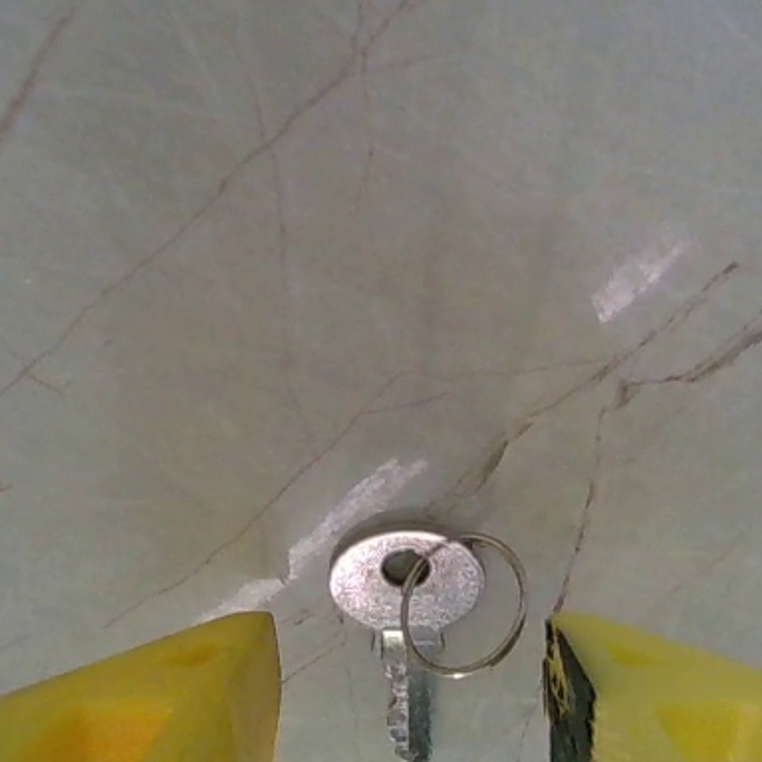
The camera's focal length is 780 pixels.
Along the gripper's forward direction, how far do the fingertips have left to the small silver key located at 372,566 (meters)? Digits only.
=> 0.012
